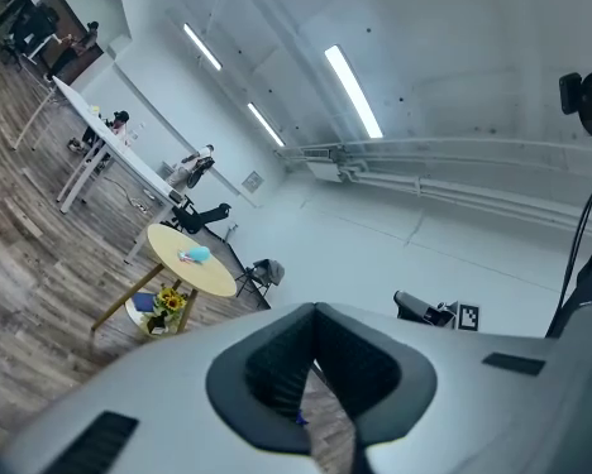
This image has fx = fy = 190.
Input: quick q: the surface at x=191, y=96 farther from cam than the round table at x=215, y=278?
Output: Yes.
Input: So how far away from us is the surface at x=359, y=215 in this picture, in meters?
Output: The z-distance from the camera to the surface at x=359, y=215 is 3.56 meters.
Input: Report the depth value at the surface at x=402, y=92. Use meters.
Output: From the lens, the surface at x=402, y=92 is about 2.15 meters away.
